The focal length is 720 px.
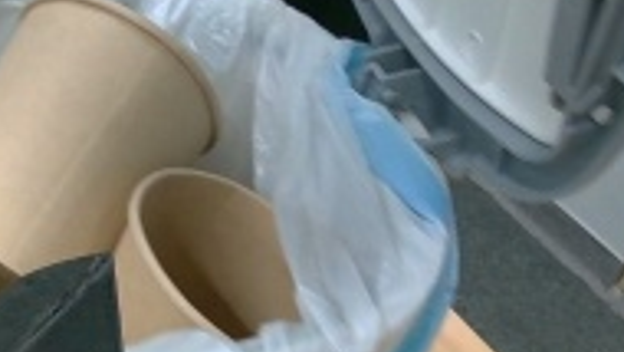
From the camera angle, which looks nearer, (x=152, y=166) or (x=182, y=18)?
(x=152, y=166)

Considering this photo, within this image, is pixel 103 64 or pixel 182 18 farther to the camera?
pixel 182 18

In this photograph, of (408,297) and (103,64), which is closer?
(408,297)

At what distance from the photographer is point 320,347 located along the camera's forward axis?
140mm

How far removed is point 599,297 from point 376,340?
1544 millimetres

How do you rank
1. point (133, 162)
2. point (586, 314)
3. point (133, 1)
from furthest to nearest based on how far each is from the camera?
point (586, 314) > point (133, 1) > point (133, 162)

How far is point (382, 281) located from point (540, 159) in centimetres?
4.4

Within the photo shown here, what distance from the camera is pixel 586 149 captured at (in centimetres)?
14.3

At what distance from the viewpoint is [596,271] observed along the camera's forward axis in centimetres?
160.3

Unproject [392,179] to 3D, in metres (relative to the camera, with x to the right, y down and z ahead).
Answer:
(0.021, 0.001, 0.185)

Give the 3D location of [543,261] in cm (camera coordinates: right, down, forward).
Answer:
(53.5, 19.7, 160.2)

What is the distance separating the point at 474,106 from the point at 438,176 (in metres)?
0.020

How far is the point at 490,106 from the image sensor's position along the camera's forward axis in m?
0.180

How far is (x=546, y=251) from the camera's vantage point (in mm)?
1635

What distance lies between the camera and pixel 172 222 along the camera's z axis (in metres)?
0.218

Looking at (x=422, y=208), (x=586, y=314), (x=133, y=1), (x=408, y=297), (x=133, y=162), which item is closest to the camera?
(x=408, y=297)

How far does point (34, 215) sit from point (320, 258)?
77 millimetres

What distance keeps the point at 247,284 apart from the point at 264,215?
0.076 ft

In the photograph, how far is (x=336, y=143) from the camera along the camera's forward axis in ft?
0.643

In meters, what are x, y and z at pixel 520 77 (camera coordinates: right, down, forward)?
(0.050, -0.023, 0.171)

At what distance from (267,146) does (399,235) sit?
0.275 ft

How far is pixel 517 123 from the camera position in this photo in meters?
0.170

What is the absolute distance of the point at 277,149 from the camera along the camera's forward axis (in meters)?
0.235
